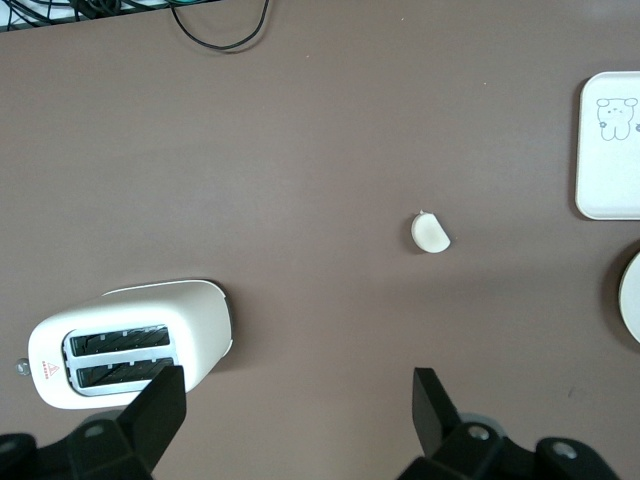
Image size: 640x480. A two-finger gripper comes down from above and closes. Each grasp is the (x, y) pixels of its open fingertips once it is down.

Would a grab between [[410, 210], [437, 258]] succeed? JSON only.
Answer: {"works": true}

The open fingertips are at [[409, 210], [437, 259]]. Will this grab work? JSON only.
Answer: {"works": true}

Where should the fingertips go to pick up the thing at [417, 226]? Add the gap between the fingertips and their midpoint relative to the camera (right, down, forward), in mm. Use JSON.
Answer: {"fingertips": [[408, 244], [442, 223]], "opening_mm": 62, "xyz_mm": [159, -16, 604]}

